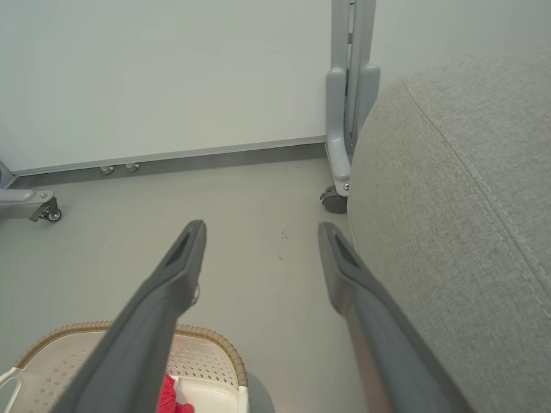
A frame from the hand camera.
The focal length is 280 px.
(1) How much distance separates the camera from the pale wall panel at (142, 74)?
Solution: approx. 0.59 m
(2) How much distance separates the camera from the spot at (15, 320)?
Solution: approx. 0.52 m
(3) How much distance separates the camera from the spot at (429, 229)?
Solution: approx. 0.22 m
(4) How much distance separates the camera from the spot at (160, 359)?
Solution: approx. 0.07 m
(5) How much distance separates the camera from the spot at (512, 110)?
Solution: approx. 0.22 m
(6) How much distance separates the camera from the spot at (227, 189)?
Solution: approx. 0.73 m
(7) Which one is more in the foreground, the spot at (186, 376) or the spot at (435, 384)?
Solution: the spot at (435, 384)
